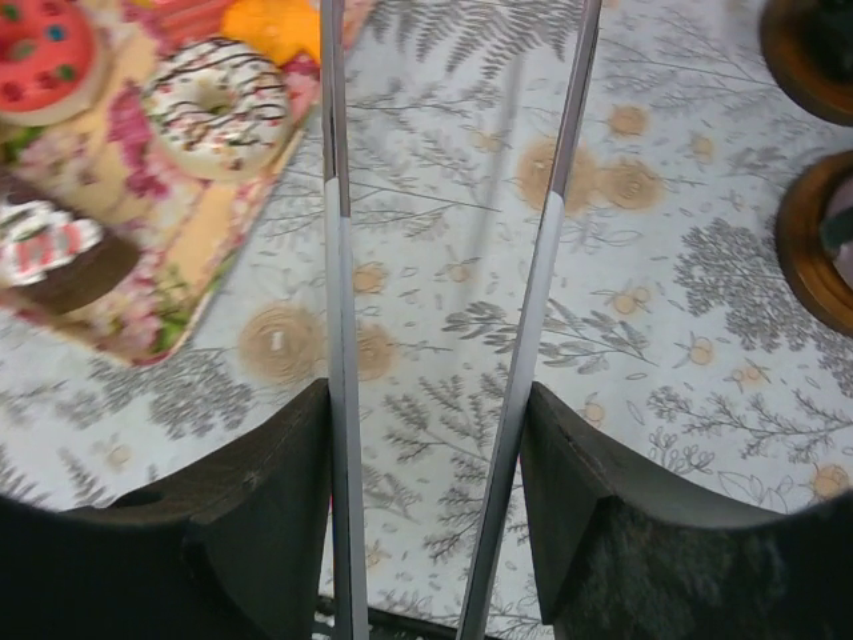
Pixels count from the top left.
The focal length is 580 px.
Seen from the camera, the chocolate cake lies at a depth of 25.0 cm.
The distance between the lens and the white doughnut at 216,94 is 27.3 cm.
The white doughnut at 216,94 measures 6.6 cm across.
The direct distance between the chocolate cake at 63,259 and the white doughnut at 216,94 works out to 10.3 cm.
